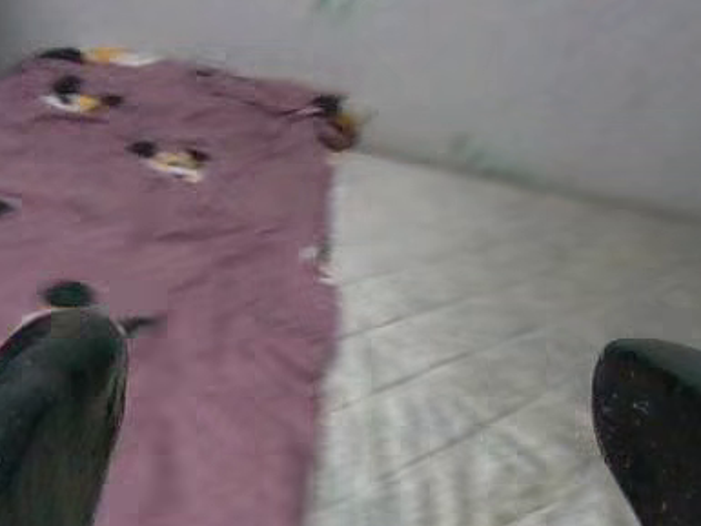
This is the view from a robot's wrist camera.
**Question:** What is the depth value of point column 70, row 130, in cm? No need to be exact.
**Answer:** 112 centimeters from the camera.

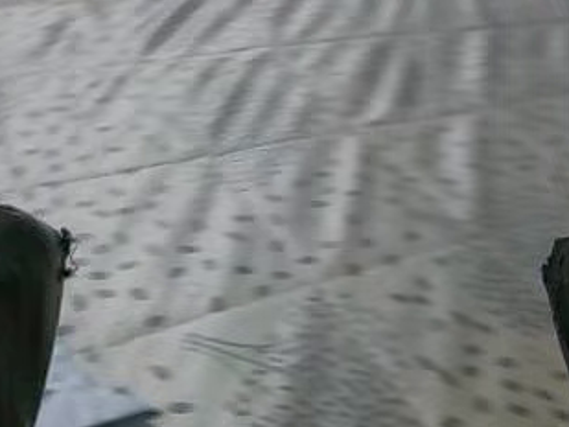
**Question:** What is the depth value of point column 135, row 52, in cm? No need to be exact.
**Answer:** 47 centimeters from the camera.

